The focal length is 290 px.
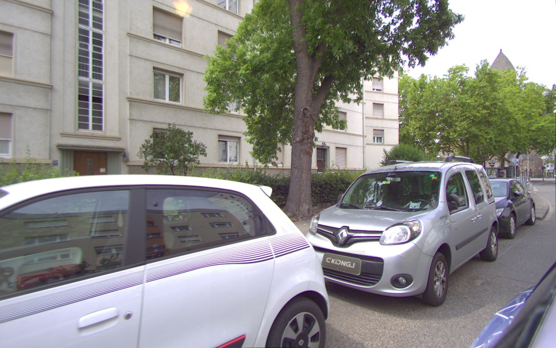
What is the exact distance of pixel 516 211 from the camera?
7.23 meters

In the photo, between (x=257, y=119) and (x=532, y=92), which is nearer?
(x=257, y=119)

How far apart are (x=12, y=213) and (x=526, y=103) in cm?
6162

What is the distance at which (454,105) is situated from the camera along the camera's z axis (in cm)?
4000

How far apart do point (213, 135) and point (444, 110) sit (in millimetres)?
34750

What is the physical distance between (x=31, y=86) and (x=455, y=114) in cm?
4348

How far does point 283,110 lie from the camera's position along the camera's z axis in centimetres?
1097

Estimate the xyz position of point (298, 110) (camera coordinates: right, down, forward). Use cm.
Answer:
(80, -189, 939)

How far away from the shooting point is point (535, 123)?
45.9 meters

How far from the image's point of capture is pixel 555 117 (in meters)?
44.6

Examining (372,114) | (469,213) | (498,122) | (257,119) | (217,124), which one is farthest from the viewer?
(498,122)

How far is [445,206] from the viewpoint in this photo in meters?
3.71

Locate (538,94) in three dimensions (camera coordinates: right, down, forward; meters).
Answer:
(43.29, -11.96, 47.10)

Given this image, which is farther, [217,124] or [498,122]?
[498,122]

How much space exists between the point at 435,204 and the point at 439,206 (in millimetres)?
59

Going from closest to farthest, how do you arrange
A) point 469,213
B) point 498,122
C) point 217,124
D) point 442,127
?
point 469,213, point 217,124, point 442,127, point 498,122

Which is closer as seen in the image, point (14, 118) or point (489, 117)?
point (14, 118)

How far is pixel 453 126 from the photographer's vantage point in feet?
126

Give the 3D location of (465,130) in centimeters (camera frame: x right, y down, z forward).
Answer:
(2548, -516, 3828)

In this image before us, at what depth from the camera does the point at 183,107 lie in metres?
15.5

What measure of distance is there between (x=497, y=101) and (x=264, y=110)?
141 ft

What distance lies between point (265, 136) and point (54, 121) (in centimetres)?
894

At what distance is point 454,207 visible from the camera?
388 cm
